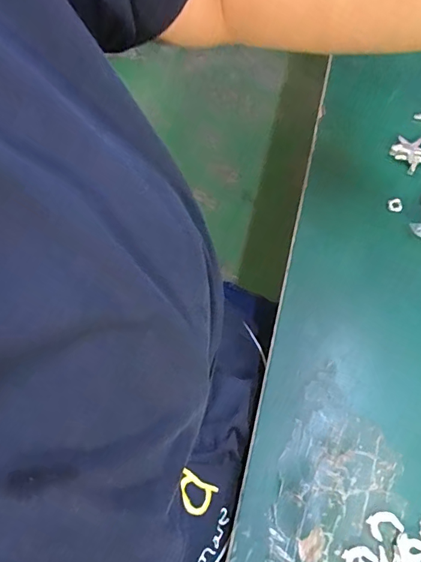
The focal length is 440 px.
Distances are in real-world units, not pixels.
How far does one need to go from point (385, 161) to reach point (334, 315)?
13.9cm

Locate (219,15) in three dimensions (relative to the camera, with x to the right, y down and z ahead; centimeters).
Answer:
(0.6, -15.4, 27.5)

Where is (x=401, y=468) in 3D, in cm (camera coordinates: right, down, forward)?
(12.1, 11.9, 26.2)

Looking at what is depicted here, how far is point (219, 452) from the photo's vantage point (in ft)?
0.868

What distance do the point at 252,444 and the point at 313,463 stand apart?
4.1 centimetres

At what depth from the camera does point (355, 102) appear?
0.379 metres

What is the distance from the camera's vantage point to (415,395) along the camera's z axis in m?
0.281

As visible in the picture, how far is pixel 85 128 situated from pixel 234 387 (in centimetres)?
18.1

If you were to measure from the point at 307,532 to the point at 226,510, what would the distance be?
53 mm

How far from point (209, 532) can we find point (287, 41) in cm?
29.6

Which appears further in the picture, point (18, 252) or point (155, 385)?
point (155, 385)

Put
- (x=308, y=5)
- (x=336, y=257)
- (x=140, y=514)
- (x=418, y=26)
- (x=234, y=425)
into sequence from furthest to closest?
1. (x=336, y=257)
2. (x=234, y=425)
3. (x=308, y=5)
4. (x=418, y=26)
5. (x=140, y=514)

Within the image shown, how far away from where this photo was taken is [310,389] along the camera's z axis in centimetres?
28.9

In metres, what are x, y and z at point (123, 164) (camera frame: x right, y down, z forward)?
(-0.035, -0.047, 0.190)

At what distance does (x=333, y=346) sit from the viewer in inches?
11.87

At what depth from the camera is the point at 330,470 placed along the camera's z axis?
266 millimetres

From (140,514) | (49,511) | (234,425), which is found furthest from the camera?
(234,425)

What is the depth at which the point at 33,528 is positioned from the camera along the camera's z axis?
0.138 meters

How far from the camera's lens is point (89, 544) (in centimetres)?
14.5

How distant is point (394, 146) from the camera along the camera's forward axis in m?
0.356

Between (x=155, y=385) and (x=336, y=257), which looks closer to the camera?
(x=155, y=385)

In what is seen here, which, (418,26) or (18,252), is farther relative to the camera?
(418,26)

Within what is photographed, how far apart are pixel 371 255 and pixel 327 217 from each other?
0.046 meters
